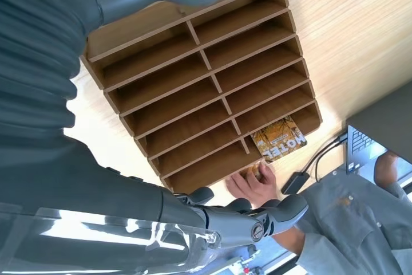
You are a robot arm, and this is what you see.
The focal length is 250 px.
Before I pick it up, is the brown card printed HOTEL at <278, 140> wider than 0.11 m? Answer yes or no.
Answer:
No
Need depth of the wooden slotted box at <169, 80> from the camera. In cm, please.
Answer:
26.2 cm
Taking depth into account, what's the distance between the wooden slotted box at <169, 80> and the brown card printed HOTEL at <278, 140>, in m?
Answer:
0.141 m
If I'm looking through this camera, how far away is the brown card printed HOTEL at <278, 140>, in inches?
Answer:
11.6 in
